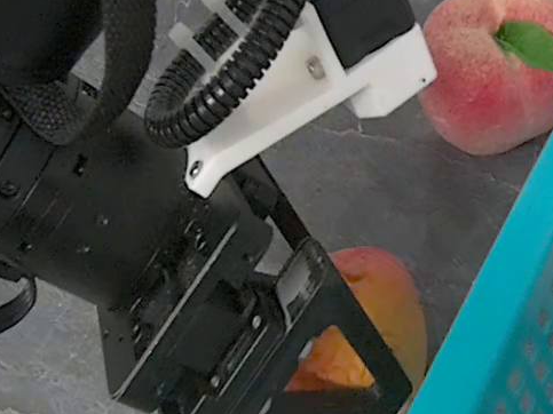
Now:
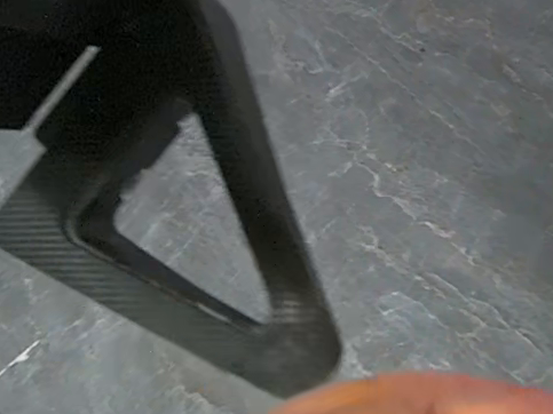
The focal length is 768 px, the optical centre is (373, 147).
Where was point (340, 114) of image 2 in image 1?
hidden
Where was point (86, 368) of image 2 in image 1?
out of view
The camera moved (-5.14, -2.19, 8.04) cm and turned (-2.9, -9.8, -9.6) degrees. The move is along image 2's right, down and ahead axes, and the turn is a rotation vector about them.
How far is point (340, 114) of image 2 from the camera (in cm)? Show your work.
Match in image 1: hidden, so can't triangulate
Estimated depth: about 37.6 cm
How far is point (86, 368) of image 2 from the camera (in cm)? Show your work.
Match in image 1: out of view, so can't triangulate
Estimated depth: about 32.9 cm
